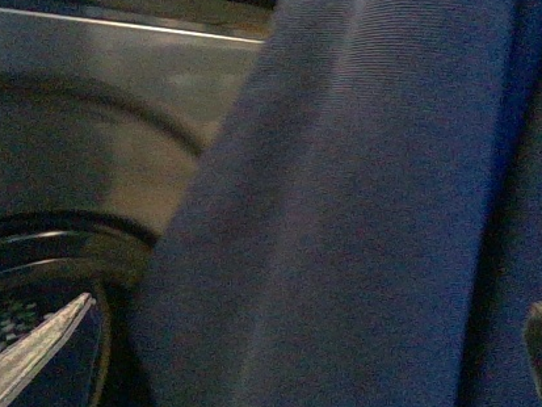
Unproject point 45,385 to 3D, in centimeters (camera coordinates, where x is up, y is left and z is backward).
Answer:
(-2.8, 3.5, -7.8)

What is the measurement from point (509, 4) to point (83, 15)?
0.197 m

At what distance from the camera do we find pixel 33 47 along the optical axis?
0.760ft

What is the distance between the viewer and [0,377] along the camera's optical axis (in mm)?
73

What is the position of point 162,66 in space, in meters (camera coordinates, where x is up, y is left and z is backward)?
(0.075, 0.060, -0.288)

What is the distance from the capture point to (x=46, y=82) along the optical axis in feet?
0.805

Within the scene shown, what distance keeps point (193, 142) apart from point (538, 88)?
0.234 m

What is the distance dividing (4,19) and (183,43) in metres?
0.099

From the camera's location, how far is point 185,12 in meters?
0.293

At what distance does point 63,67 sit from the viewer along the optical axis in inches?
9.70

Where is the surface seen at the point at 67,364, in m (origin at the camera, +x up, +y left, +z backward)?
(-0.027, 0.034, -0.085)

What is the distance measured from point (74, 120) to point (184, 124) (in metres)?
0.070

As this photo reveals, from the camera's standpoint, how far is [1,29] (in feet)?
0.716

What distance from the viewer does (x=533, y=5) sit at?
125 mm

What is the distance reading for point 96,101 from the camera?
10.69 inches

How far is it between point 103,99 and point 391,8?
7.16 inches

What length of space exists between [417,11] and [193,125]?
0.211 m

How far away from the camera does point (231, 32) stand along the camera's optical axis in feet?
1.041
